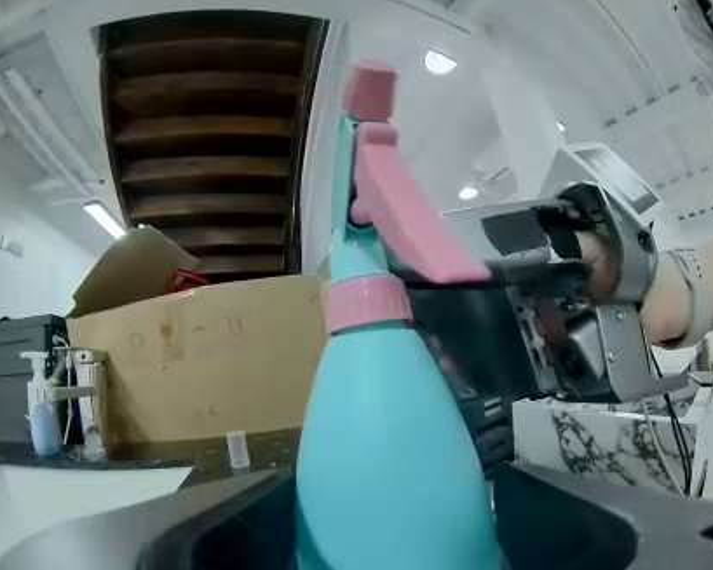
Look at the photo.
The spot at column 631, row 361 or the spot at column 506, row 124: which one is farther away from the camera?
the spot at column 506, row 124
The spot at column 218, row 271 or the spot at column 229, row 298: which one is farther away from the camera?
the spot at column 218, row 271
The spot at column 267, row 427 or the spot at column 605, row 321: which one is farther away from the camera?
the spot at column 267, row 427
How much distance lies between the spot at column 607, row 452 and the spot at column 218, row 271, point to point? Use m.
~2.524 m
How far back from the lens is the spot at column 607, row 452? Use m.
~0.301 m
Estimate how far the spot at column 267, row 427 lies from the spot at column 506, row 124 in the physical scene. Use m.
~1.718 m
In three-dimensional space, how far apart are the spot at column 631, row 361 and the spot at column 229, row 298? Use m.
~0.495 m
